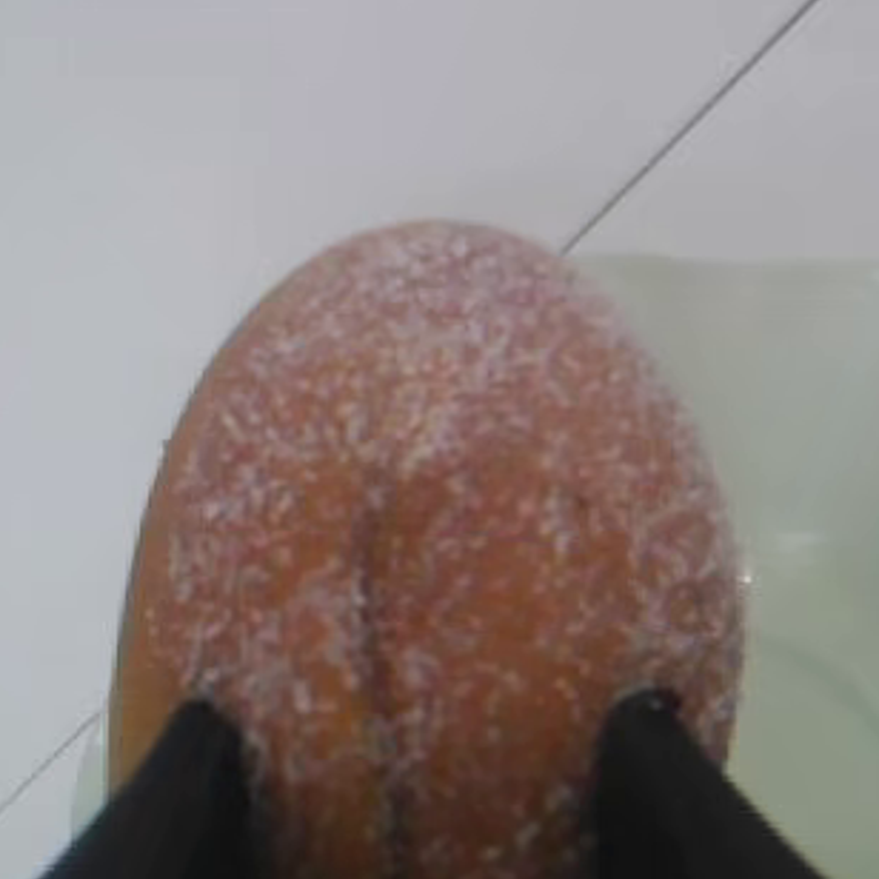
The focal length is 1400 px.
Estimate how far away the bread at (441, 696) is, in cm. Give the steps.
True size ≈ 5.3 cm
Opposite edges: (115, 696), (734, 696)
Size in pixels = 734 - 115 = 619 px
Depth = focal length * true size / size in pixels = 1400 * 5.3 / 619 = 12.0 cm
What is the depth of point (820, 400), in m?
0.284
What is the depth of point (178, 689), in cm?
11.1
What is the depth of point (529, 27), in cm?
37.6
